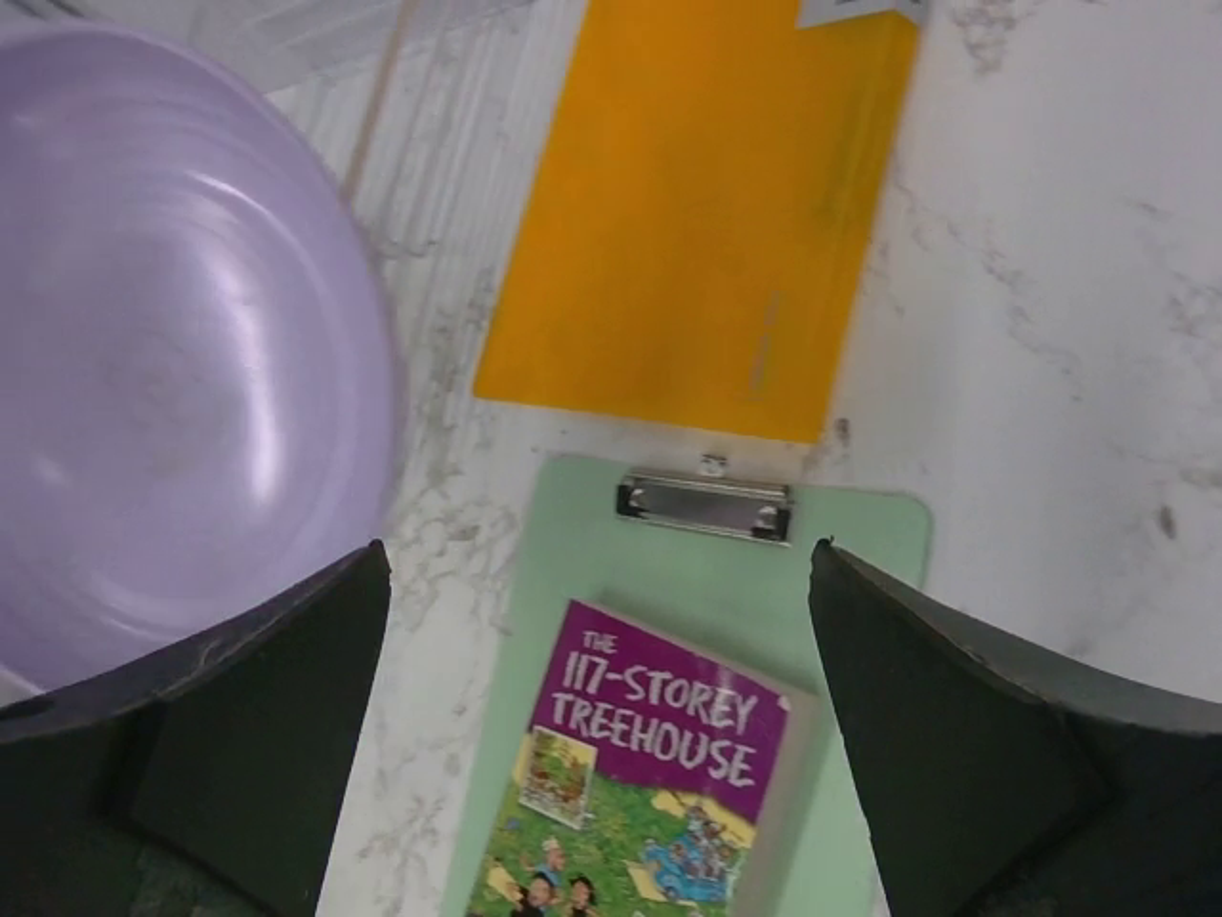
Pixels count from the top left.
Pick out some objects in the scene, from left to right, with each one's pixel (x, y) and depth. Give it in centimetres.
- purple plastic bowl: [197, 373], 23.2 cm
- wooden stick: [390, 58], 65.8 cm
- clear plastic container: [405, 102], 62.7 cm
- purple book: [653, 774], 33.0 cm
- orange folder: [694, 234], 41.8 cm
- green clipboard: [741, 600], 35.5 cm

